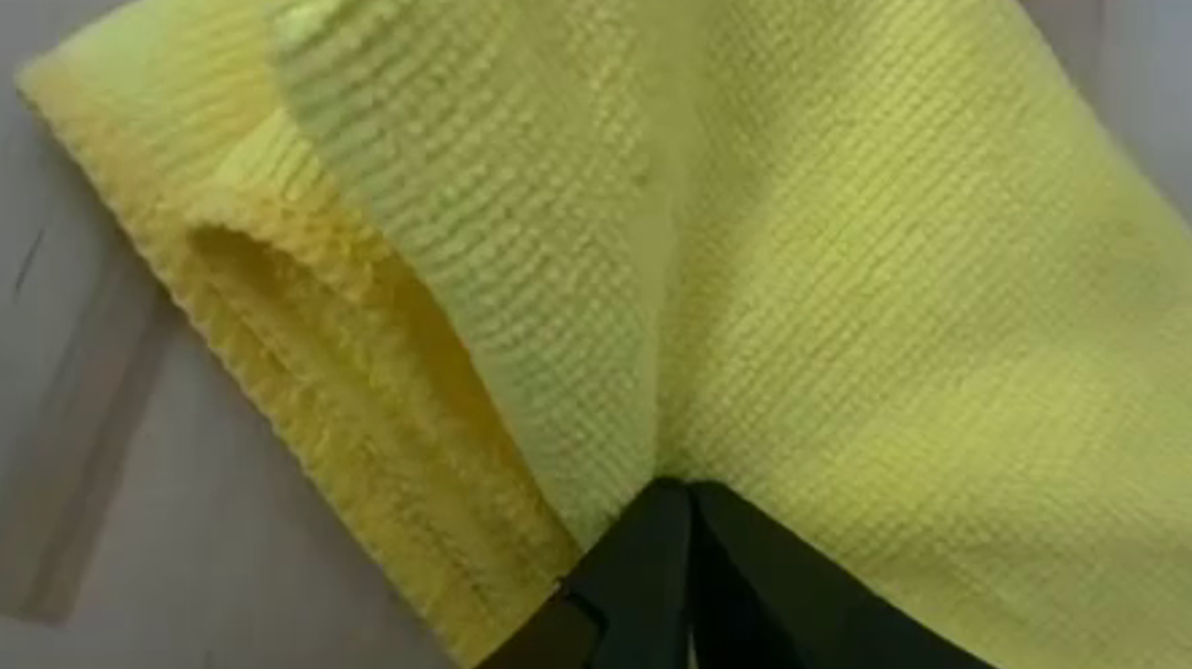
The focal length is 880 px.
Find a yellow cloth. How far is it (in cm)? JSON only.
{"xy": [627, 144], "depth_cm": 9.8}
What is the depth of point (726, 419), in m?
0.107
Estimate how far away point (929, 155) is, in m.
0.114
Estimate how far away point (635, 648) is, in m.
0.065
